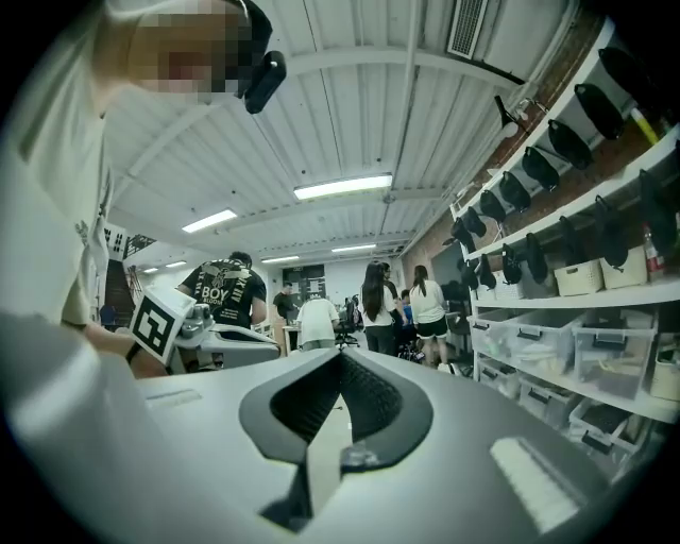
### which is deeper the spot at (377, 308) or the spot at (329, 236)
The spot at (329, 236)

### Who's closer to the camera, the spot at (354, 283) or the spot at (470, 241)?
The spot at (470, 241)

### How far into the scene is the spot at (431, 248), counting from the camera? A rough figure will do.
Roughly 3.1 m

### Which is at less depth: the spot at (437, 142) or the spot at (325, 244)?
The spot at (437, 142)

### How far off is the spot at (329, 236) from the spot at (437, 142)? A rough figure will do.
Roughly 3.2 m

